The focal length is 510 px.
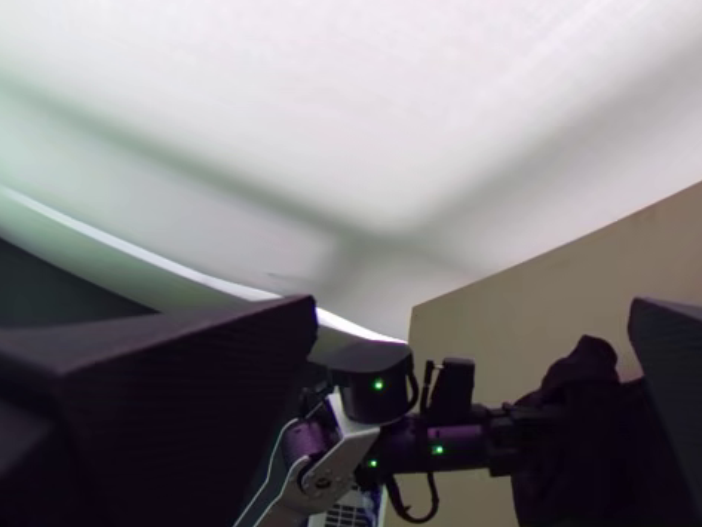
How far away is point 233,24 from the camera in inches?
20.60

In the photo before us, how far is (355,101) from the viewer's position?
0.601 meters

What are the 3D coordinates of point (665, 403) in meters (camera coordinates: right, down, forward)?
(0.059, 0.030, 0.084)

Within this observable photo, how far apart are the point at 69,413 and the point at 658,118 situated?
611mm

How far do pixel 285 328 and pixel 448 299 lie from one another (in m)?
0.875

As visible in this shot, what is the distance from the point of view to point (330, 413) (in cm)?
38.9

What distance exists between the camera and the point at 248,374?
0.289 feet

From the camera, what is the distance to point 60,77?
2.233 feet

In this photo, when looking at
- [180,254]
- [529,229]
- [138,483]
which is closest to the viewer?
[138,483]

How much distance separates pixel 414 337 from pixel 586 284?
0.468m

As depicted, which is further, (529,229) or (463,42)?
(529,229)

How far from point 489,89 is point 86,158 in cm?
77.7

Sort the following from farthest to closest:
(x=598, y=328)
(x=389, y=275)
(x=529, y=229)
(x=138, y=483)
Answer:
(x=389, y=275)
(x=529, y=229)
(x=598, y=328)
(x=138, y=483)

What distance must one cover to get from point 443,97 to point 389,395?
0.349 meters

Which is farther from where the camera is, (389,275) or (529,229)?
(389,275)

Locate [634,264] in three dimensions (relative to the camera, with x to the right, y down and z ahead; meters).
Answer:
(0.341, 0.010, 0.553)

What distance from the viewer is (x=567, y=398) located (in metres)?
0.445

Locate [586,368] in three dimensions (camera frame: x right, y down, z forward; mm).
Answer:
(212, 105, 432)

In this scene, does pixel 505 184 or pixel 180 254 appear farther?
pixel 180 254

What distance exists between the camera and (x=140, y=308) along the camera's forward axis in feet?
5.783

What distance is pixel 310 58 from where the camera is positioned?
0.550m

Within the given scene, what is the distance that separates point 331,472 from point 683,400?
335 millimetres

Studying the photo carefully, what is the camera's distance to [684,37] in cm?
38.4
